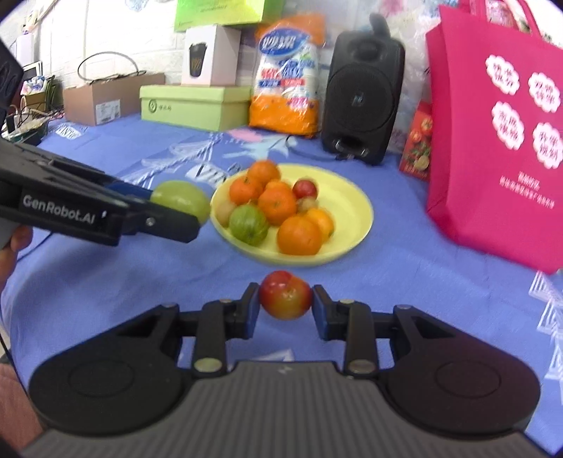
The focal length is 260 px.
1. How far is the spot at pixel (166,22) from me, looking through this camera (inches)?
22.0 inches
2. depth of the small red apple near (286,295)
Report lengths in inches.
4.8 inches
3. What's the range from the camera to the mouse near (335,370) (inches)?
I'd need a view that shows the mouse, and this one doesn't.
